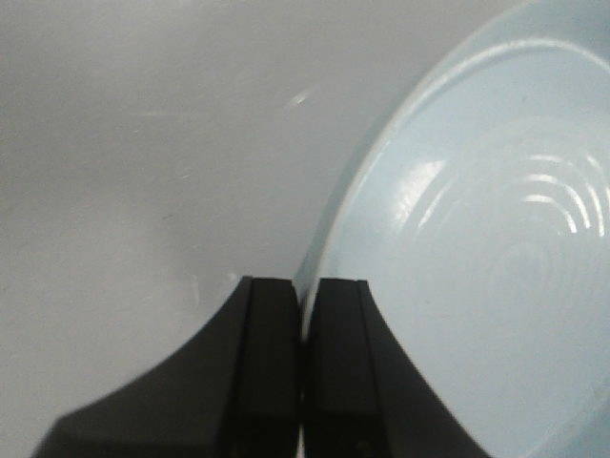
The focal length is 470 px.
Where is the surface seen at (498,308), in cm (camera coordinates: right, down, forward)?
(6.7, 3.5, 16.4)

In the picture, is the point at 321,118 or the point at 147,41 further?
the point at 321,118

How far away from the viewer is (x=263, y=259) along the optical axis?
0.192 meters

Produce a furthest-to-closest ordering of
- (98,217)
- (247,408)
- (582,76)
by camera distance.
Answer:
1. (98,217)
2. (582,76)
3. (247,408)

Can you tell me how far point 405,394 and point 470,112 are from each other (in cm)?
9.5

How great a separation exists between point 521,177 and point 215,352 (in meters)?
0.118

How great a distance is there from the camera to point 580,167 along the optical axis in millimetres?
162

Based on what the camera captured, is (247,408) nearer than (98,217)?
Yes

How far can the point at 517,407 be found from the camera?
0.178 m

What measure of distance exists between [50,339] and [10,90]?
91mm

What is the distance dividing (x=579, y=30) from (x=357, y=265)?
10.1 centimetres

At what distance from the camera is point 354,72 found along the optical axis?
0.188m

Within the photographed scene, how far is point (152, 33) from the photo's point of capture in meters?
0.168

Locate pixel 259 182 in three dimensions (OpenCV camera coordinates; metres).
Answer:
(-0.018, -0.010, 0.187)

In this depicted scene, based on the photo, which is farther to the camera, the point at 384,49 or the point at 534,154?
the point at 384,49

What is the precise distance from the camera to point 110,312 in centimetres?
18.1

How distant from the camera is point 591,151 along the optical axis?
0.532 ft

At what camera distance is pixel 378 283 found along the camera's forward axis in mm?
145

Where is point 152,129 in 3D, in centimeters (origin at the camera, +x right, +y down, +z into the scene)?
(-5.7, -2.9, 17.4)

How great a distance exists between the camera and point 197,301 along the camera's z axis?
18.8cm

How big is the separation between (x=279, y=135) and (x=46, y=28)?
0.088 m

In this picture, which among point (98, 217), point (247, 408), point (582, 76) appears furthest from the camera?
point (98, 217)
